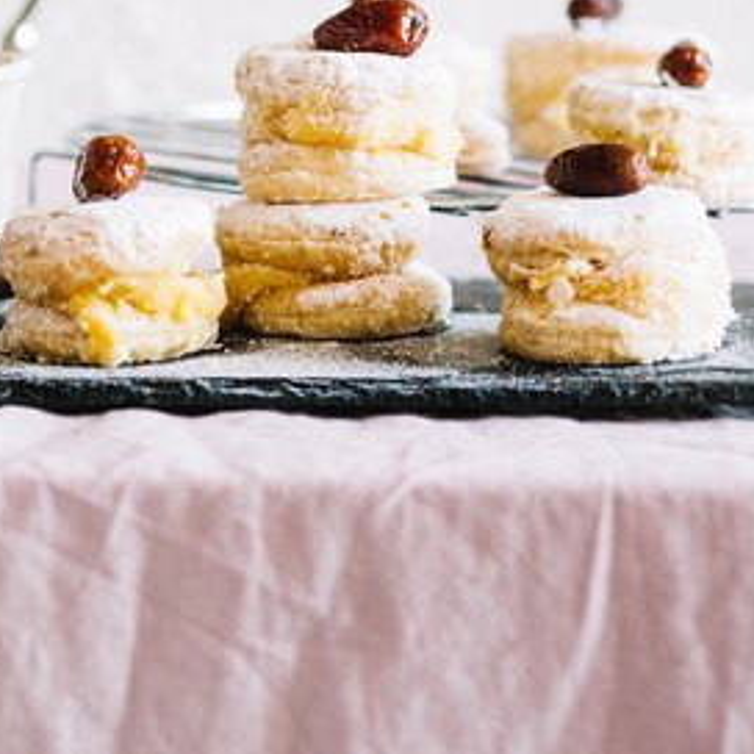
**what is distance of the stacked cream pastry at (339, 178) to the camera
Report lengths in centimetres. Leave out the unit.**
112.0

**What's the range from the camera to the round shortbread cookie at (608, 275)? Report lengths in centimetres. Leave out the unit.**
107.2

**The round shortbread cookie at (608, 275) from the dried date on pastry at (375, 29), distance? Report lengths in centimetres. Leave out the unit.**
12.0

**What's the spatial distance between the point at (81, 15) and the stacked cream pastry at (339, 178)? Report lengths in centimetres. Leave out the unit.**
80.0

